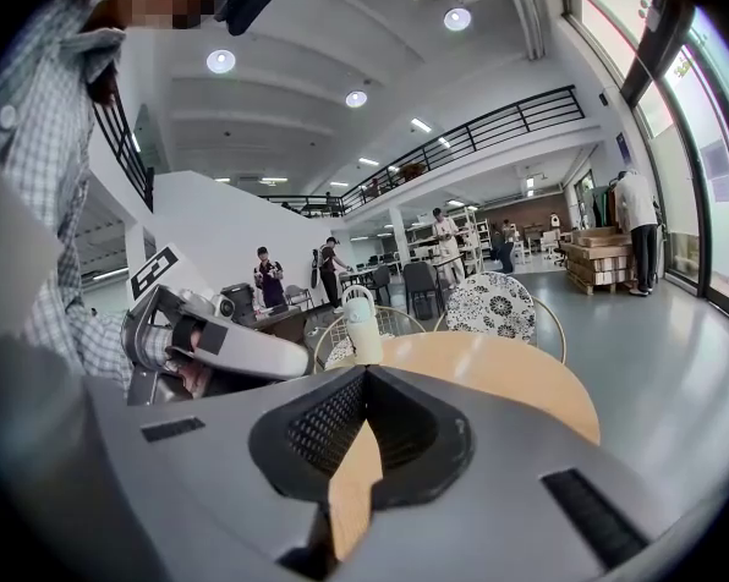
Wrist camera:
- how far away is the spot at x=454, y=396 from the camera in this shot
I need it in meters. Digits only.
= 0.07
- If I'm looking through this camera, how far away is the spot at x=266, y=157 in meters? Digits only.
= 4.56
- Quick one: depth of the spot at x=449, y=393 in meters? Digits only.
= 0.07
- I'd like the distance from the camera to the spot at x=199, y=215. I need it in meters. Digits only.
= 2.37
